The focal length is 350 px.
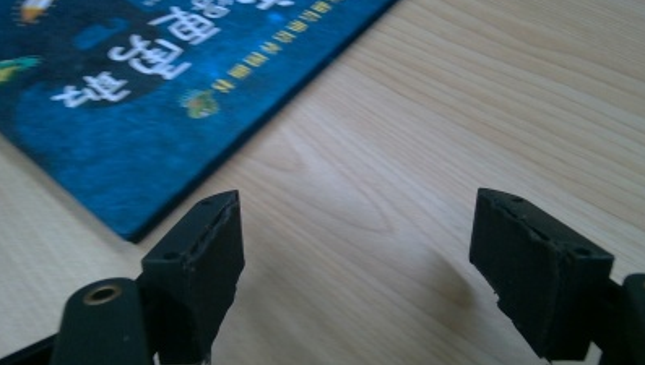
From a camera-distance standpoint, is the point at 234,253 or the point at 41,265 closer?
the point at 234,253

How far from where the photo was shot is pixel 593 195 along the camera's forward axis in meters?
0.12

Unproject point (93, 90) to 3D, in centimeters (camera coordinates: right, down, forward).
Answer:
(-9.1, -3.7, 14.2)

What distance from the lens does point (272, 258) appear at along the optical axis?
11.4cm

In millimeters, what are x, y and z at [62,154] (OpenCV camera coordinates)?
(-93, -10, 126)

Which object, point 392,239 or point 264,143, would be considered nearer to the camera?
point 392,239

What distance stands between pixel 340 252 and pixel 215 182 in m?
0.05

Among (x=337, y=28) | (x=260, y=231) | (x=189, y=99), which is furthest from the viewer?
(x=337, y=28)

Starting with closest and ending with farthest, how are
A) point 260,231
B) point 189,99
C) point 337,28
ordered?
1. point 260,231
2. point 189,99
3. point 337,28

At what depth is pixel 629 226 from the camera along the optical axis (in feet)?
0.39

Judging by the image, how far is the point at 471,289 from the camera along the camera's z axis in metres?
0.11

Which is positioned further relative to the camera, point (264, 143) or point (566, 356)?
point (264, 143)

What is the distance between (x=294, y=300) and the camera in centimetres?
10.7

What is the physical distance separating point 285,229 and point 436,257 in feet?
0.17

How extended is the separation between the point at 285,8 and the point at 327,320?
0.14 m

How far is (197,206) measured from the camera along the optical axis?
0.08 m

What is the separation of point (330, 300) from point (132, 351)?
0.07 meters

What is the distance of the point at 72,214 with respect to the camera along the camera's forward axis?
122 millimetres

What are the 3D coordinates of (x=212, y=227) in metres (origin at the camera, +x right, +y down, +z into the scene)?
(-0.023, 0.010, 0.075)

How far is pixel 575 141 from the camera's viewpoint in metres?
0.14

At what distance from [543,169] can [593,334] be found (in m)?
0.08

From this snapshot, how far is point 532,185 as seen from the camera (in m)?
0.13

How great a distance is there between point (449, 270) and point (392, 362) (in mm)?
34
